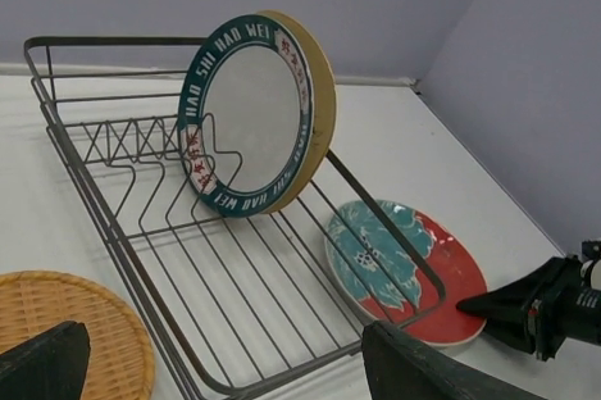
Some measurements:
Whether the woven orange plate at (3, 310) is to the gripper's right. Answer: no
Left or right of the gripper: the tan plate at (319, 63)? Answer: Right.
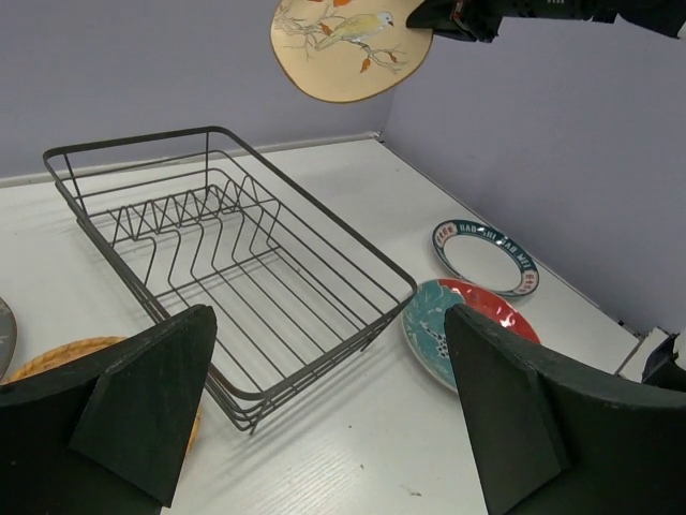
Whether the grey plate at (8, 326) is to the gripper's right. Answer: no
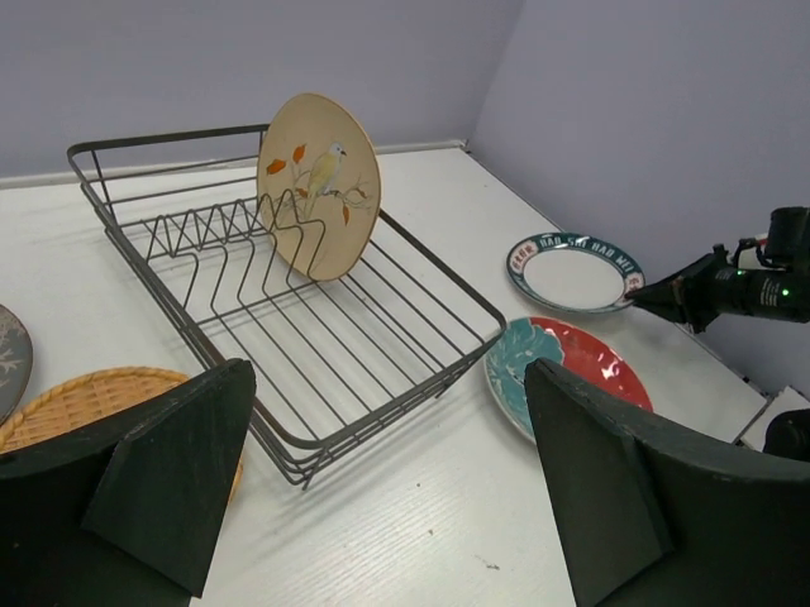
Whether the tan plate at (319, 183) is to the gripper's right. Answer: no
